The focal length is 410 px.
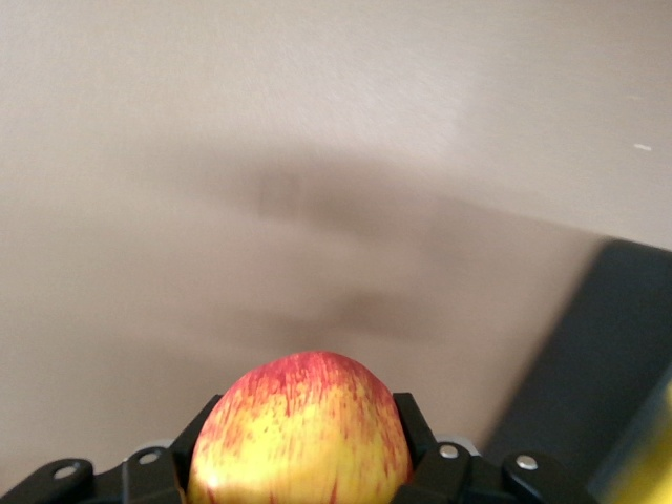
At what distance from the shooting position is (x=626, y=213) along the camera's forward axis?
240 millimetres

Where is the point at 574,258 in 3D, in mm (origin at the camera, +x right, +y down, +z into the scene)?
(144, 1, 248)

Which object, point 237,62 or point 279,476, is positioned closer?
point 279,476

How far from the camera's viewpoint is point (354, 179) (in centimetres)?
23.8

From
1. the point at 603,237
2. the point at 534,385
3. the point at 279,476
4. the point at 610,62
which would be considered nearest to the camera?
the point at 279,476

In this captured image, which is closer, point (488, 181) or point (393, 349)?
point (488, 181)

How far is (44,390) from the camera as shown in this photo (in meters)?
0.28

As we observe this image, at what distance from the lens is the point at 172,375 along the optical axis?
277 millimetres

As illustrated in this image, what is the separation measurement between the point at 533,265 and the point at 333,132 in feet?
0.48

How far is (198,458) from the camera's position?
0.11 metres

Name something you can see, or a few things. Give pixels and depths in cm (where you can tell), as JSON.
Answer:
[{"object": "box", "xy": [589, 378]}, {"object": "apple", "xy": [305, 431], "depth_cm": 10.4}]

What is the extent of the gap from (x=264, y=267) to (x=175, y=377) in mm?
103

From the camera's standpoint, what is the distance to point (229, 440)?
0.11 m

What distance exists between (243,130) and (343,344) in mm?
147

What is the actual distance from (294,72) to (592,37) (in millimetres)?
160

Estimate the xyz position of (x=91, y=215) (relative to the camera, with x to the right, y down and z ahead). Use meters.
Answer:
(-0.151, -0.025, 0.247)

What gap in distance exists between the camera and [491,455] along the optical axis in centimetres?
28.5

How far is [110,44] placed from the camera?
0.726 ft
